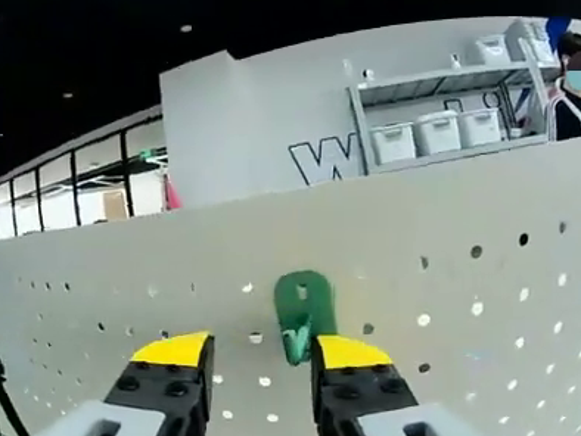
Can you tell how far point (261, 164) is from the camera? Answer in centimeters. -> 260.2 centimeters
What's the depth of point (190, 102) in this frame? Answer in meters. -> 2.560 meters
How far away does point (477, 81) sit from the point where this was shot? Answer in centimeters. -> 200.4 centimeters
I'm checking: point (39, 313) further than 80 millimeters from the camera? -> yes
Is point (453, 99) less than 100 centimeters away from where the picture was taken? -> no
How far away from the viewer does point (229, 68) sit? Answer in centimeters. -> 252.2 centimeters
